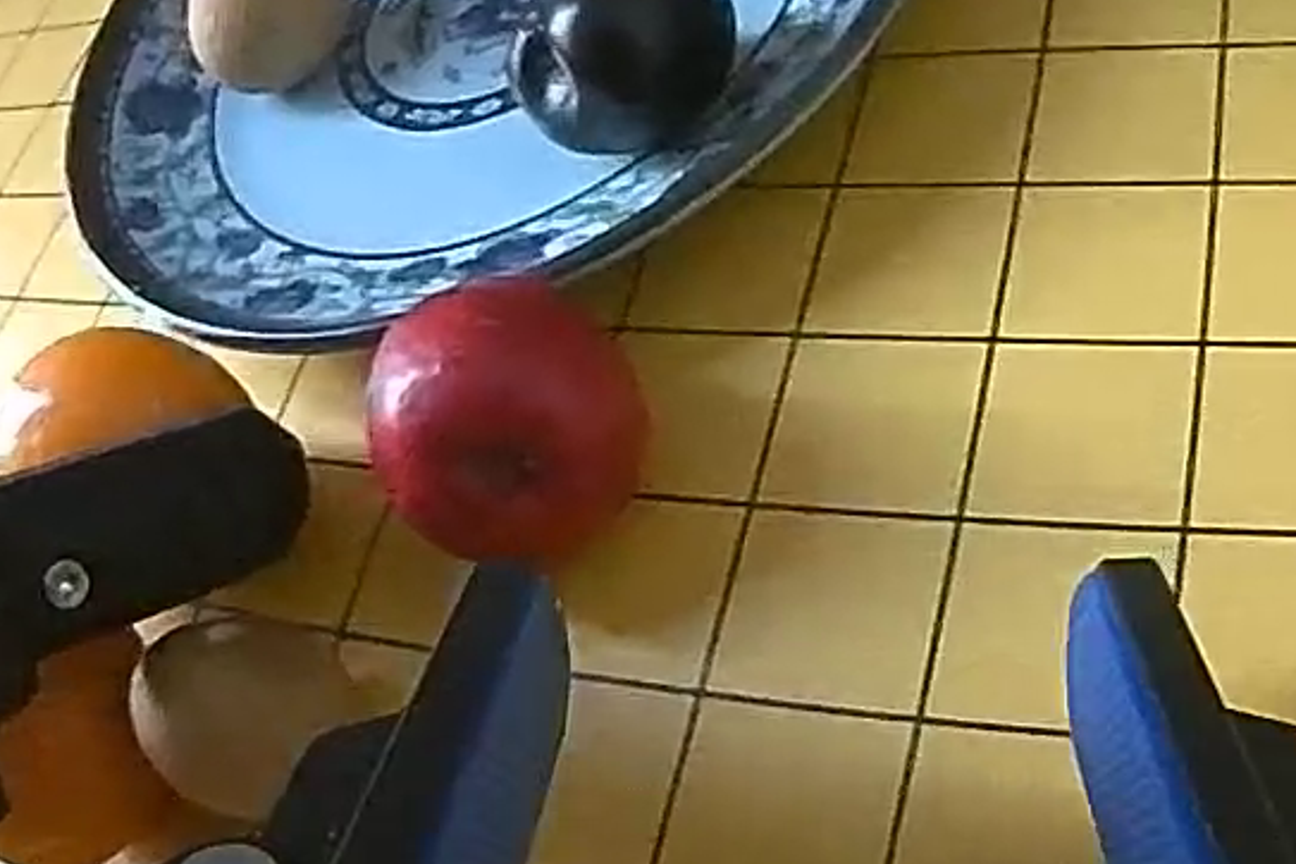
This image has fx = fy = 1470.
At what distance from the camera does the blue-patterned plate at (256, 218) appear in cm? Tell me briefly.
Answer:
Seen from the camera, the blue-patterned plate at (256, 218) lies at a depth of 20.6 centimeters.
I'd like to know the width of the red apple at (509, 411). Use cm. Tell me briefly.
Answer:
A grasp on the red apple at (509, 411) requires a jaw opening of about 3.0 centimeters.
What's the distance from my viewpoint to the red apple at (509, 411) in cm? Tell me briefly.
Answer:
Looking through the camera, the red apple at (509, 411) is about 14.3 centimeters away.
